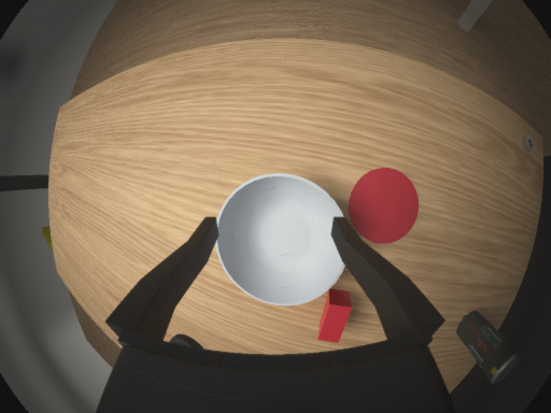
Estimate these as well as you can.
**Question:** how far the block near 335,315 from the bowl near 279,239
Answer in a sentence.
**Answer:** It comes to 11.6 cm.

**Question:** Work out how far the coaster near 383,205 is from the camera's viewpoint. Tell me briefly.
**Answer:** Maybe 21.2 cm.

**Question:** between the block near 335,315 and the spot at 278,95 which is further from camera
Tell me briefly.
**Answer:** Looks like the spot at 278,95.

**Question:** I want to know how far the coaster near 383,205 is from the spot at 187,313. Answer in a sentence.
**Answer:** They're about 35.9 cm apart.

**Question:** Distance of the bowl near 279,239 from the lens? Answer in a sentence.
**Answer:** That's 24.6 cm.

